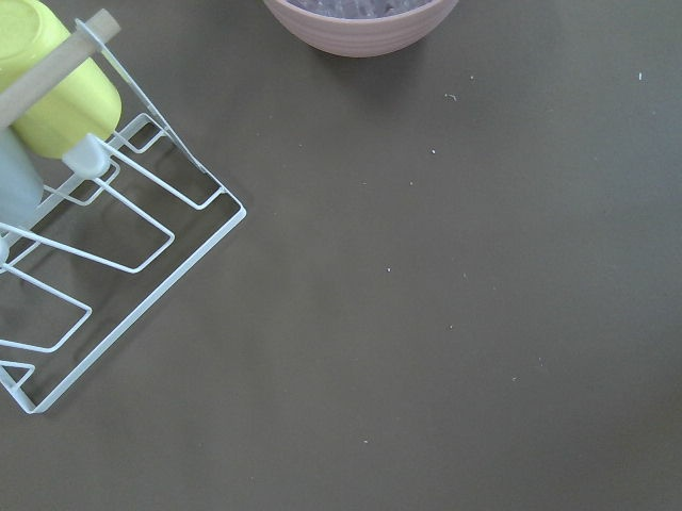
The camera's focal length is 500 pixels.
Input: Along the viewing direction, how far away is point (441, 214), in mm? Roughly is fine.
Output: 411
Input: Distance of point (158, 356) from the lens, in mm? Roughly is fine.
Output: 393
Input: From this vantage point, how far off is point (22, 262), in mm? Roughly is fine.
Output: 417
